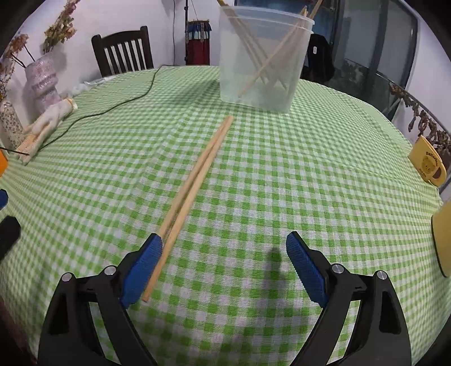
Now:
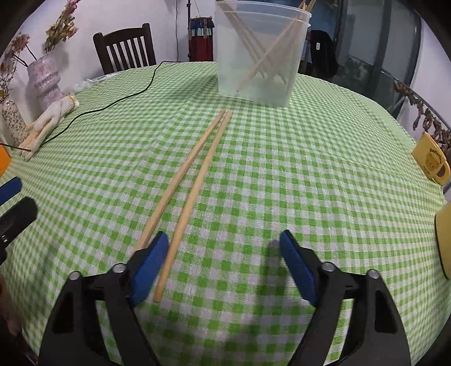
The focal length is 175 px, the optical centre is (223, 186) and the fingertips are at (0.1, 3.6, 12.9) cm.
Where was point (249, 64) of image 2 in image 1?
[250, 69]
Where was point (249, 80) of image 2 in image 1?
[251, 86]
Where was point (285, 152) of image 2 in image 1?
[289, 159]
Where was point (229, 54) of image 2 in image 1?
[231, 59]
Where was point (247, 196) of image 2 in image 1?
[255, 204]
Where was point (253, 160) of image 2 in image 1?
[259, 167]
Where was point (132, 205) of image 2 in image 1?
[139, 213]
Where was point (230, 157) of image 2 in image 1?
[236, 164]
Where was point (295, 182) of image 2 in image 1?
[300, 189]
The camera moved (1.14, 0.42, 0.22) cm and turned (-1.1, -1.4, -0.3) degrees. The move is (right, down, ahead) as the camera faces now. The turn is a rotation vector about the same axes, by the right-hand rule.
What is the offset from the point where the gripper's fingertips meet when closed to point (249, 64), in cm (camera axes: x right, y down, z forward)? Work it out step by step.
In image 1: (250, 69)
Lens distortion: too large to triangulate
Estimated depth: about 22.3 cm
Right of the camera: about 4.0 cm
Down from the camera: about -19.3 cm
From the fingertips = (right, down, depth) - fingertips = (4.0, -19.3, 22.3) - (0.1, 3.6, 12.9) = (3.9, -22.9, 9.4) cm
Between the fingers? no
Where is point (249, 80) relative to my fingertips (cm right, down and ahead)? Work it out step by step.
In image 1: (251, 86)
Lens distortion: too large to triangulate
Estimated depth: about 24.5 cm
Right of the camera: about 4.2 cm
Down from the camera: about -17.4 cm
From the fingertips = (right, down, depth) - fingertips = (4.2, -17.4, 24.5) - (0.1, 3.6, 12.9) = (4.1, -21.0, 11.6) cm
Between the fingers? no
